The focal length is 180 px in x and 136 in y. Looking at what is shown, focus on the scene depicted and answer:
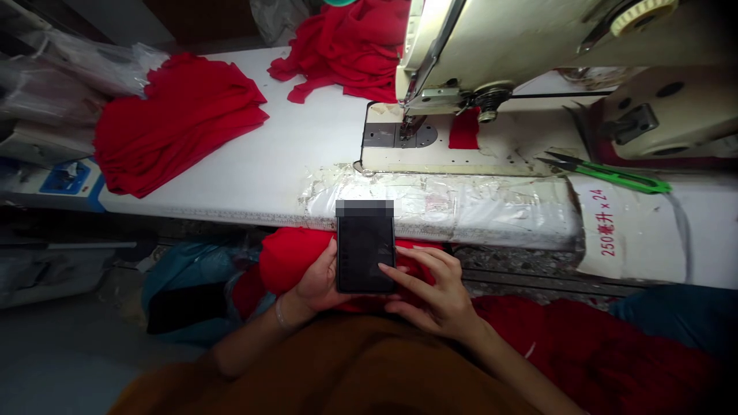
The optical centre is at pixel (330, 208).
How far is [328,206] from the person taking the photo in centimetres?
27.9

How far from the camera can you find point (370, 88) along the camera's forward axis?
0.31 m

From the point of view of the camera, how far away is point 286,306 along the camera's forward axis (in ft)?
0.82

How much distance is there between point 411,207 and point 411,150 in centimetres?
12.3

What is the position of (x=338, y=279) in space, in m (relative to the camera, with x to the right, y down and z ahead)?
(0.011, 0.127, 0.243)

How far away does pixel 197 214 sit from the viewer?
0.33m

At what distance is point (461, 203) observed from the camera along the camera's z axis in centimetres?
25.1

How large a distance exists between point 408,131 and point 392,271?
28.0 cm

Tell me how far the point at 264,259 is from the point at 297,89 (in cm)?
42.1

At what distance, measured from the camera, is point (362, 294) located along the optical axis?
0.833ft

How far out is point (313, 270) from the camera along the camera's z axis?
235 mm

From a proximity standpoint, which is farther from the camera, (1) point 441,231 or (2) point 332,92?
(2) point 332,92

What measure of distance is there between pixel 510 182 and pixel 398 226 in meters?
0.17

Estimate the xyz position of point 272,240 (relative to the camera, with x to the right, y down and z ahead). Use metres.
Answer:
(-0.090, 0.065, 0.279)

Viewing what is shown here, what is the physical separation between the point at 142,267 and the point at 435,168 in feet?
5.62

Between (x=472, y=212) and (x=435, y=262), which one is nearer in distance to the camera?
(x=435, y=262)

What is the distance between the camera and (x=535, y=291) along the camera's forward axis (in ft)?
2.76

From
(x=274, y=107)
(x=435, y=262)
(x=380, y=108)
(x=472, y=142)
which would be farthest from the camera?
(x=274, y=107)

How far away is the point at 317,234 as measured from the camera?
0.913 feet

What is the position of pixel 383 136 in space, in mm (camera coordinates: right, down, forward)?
(88, -159, 297)

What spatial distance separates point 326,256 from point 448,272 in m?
0.14

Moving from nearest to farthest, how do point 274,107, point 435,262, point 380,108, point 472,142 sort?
point 435,262, point 472,142, point 380,108, point 274,107

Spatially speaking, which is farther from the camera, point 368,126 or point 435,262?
point 368,126
